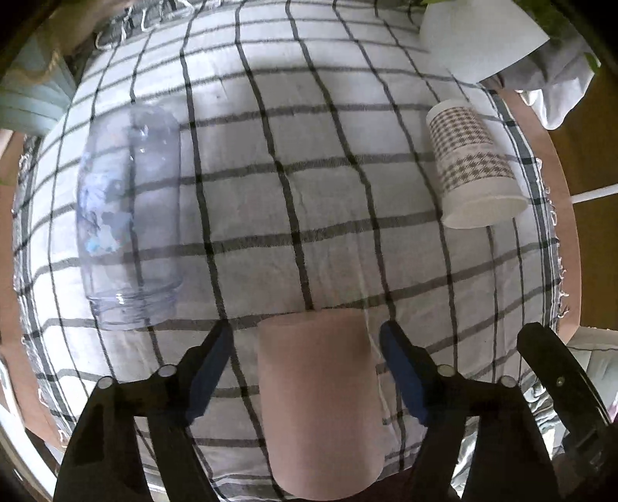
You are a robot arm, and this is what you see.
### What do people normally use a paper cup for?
A paper cup is normally used for holding a drink.

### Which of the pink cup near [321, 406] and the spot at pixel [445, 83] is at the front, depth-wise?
pink cup near [321, 406]

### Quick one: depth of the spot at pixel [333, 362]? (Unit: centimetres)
11.2

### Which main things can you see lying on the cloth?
A clear plastic container, a patterned paper cup and a pinkish cylinder

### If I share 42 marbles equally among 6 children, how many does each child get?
Each child gets 7 marbles.

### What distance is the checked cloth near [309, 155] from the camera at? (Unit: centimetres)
15.8

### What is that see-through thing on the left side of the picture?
A clear plastic jar or bottle

